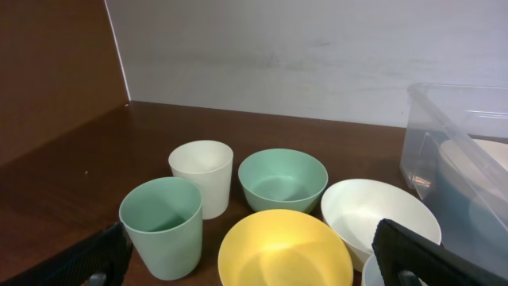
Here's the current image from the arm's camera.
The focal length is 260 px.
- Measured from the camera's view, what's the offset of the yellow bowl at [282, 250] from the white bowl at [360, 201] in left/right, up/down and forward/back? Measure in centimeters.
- 11 cm left, 4 cm down, 5 cm back.
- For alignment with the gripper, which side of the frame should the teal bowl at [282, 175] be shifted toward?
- Left.
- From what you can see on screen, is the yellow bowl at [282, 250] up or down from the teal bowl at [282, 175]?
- Down.
